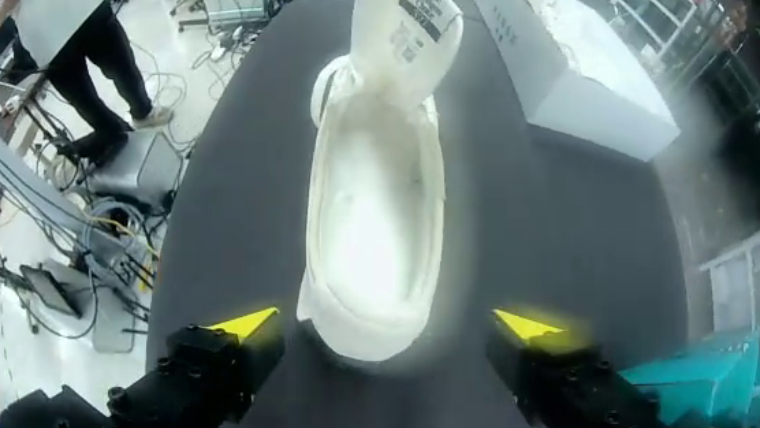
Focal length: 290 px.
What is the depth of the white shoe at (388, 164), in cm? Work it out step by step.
Real size ≈ 7.2 cm
Edge pixels: (314, 158), (443, 170)
Size in the image = √((443 − 314)² + (170 − 158)²) = 130 px
Depth = focal length × real size / size in the image = 290 × 7.2 / 130 = 16.1 cm
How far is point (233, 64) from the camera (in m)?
1.316
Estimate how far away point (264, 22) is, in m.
1.423
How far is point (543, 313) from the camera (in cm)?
22.7
